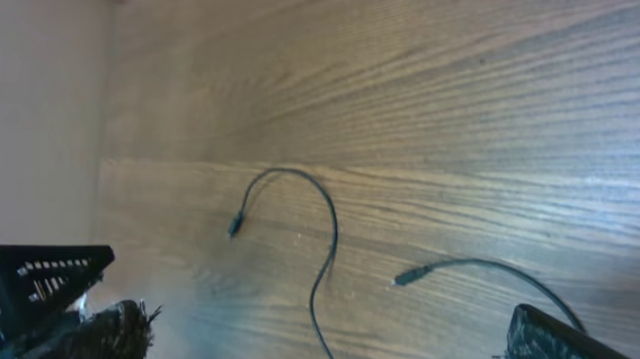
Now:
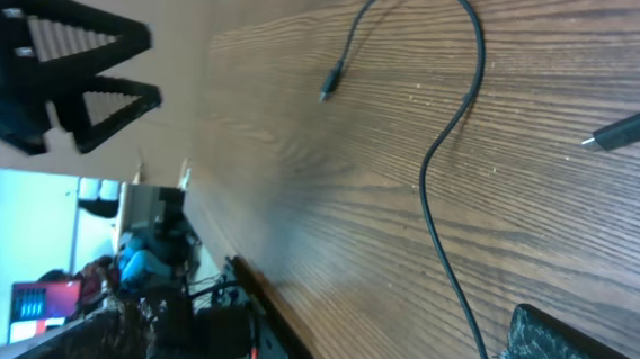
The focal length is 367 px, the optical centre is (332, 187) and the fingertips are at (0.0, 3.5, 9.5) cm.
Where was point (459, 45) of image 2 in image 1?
[321, 213]
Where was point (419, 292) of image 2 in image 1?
out of view
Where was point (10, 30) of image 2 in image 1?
[22, 286]
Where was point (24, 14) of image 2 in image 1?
[27, 269]
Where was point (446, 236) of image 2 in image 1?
[333, 339]
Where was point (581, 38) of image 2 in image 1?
[383, 222]
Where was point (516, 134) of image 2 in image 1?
[361, 274]
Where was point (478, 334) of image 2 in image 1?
out of view
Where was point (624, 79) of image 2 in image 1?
[404, 247]
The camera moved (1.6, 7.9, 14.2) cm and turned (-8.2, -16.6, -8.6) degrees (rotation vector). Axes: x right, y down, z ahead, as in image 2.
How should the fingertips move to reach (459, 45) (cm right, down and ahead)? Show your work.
In image 1: (321, 213)
Lens distortion: small
With the camera's turn undone = (321, 213) rotated by (8.2, 16.6, 8.6) degrees = (429, 166)
Parallax in y = 166 - 45 = 121 px
Pixels from centre = 166 - 187 = -21 px
Depth = (focal length * move down - pixels from centre * move ahead) / parallax = (367 * 7.9 - (-21) * 14.2) / 121 = (2899.3 - (-298.2)) / 121 = 3197.5 / 121 = 26.4 cm
Right of the camera = (x - centre x) * depth / focal length = (459 - 332) * 26.4 / 367 = 9.1 cm
Down from the camera = (y - centre y) * depth / focal length = (45 - 187) * 26.4 / 367 = -10.2 cm
From the fingertips = (right, down, depth) - fingertips = (9.1, -10.2, 26.4) - (0.0, 3.5, 9.5) = (9.1, -13.7, 16.9) cm
Between the fingers? no
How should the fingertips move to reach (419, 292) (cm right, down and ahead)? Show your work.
In image 1: out of view, so can't triangulate
Estimated depth ~ 27.3 cm
Right of the camera = (x - centre x) * depth / focal length = (419 - 332) * 27.3 / 367 = 6.5 cm
Down from the camera = (y - centre y) * depth / focal length = (292 - 187) * 27.3 / 367 = 7.8 cm
From the fingertips = (right, down, depth) - fingertips = (6.5, 7.8, 27.3) - (0.0, 3.5, 9.5) = (6.5, 4.3, 17.8) cm
Between the fingers? no
